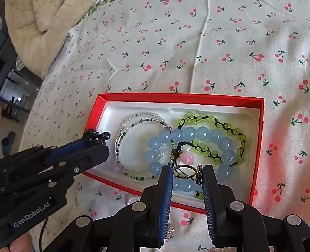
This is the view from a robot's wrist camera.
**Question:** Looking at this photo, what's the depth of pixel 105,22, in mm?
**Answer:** 368 millimeters

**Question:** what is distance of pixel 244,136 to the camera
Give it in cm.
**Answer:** 13.1 centimeters

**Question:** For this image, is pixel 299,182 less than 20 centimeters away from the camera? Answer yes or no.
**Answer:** Yes

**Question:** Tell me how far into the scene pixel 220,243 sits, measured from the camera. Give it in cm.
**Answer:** 5.9 centimeters

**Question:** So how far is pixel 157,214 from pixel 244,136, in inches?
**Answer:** 3.7 inches

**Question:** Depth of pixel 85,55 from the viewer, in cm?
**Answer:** 35.8 centimeters

